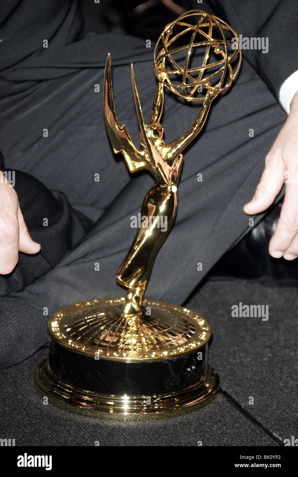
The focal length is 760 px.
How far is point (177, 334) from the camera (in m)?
0.78
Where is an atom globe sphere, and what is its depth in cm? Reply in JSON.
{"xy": [195, 45], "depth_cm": 77.5}
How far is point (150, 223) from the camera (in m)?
0.79
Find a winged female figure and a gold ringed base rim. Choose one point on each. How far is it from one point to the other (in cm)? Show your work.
Winged female figure: at (158, 191), depth ~ 78.5 cm
Gold ringed base rim: at (124, 402), depth ~ 73.8 cm
Gap across the image ~ 21.0 cm
Depth gap = 78.5 - 73.8 = 4.7 cm
Total distance = sqrt(gap across the image**2 + depth gap**2) = sqrt(21.0**2 + 4.7**2) = 21.5 cm
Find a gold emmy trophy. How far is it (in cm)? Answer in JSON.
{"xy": [132, 325], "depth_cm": 78.4}
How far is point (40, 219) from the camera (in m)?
0.92
